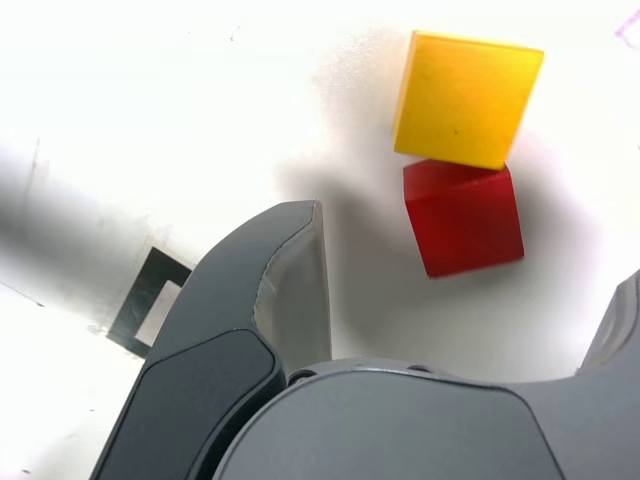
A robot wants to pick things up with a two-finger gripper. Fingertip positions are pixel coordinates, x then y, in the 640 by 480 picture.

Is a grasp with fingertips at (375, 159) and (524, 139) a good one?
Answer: Yes

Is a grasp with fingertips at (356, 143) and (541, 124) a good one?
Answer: Yes

